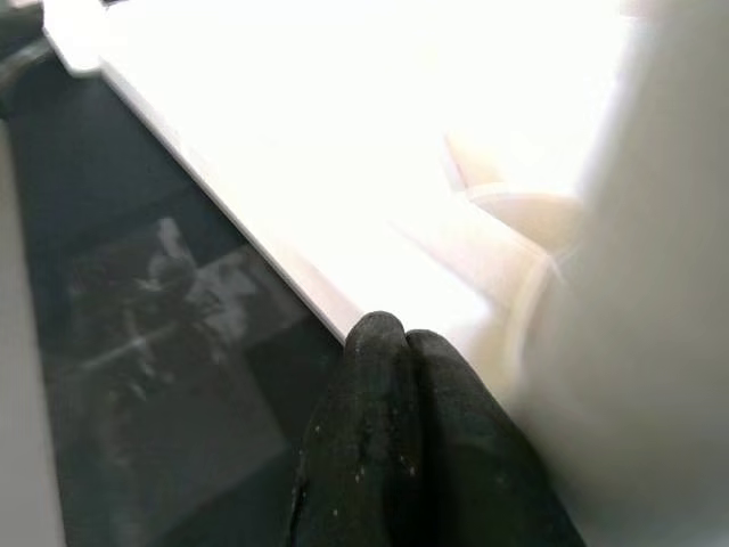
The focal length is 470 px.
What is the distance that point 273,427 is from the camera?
16.2 centimetres

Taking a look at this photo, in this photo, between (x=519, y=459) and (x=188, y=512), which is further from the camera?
(x=188, y=512)

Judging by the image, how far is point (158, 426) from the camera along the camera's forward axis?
6.56 inches

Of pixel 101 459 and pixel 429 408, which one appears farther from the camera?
pixel 101 459

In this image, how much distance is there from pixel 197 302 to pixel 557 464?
161 millimetres

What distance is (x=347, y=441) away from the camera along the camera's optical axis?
6.0 centimetres

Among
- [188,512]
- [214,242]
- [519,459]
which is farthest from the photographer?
[214,242]

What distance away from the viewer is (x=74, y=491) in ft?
0.50

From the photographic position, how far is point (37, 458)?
16.2 cm

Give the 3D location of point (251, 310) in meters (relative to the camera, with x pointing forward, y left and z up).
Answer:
(0.195, 0.049, -0.016)

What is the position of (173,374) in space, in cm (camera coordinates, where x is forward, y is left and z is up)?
(18.0, 7.6, -4.0)

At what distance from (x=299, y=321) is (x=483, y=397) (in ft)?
0.41

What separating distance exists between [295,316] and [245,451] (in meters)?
0.06

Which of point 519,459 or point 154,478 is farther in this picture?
point 154,478

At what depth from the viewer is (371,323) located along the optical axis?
3.48 inches

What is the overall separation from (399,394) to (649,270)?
48 millimetres

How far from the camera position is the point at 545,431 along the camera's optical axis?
0.08 metres

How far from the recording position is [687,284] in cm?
7.1

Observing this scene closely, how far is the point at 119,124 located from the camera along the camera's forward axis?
11.23 inches

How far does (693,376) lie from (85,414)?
0.618 ft

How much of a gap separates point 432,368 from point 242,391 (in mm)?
116

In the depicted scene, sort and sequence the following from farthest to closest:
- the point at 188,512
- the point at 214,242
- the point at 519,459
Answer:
the point at 214,242, the point at 188,512, the point at 519,459

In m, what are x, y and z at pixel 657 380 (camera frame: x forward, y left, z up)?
(0.079, -0.049, -0.018)
